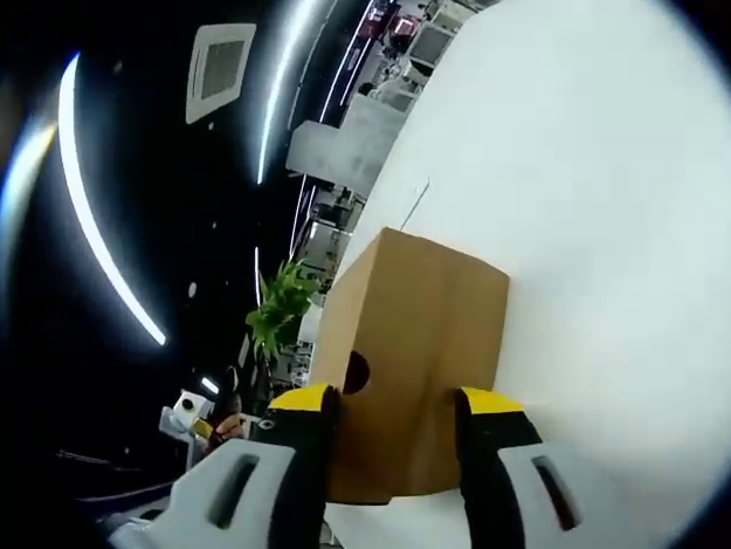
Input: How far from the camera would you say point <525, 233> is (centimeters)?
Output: ~13.9 centimeters
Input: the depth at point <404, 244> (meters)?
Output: ~0.121 meters
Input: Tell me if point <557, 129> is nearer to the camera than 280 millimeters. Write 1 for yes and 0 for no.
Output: 1
